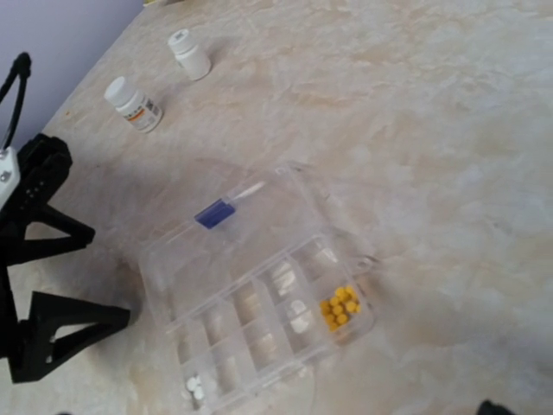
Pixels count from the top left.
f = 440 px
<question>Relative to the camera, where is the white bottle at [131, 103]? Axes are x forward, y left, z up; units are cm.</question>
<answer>42.6, 14.1, 10.5</answer>
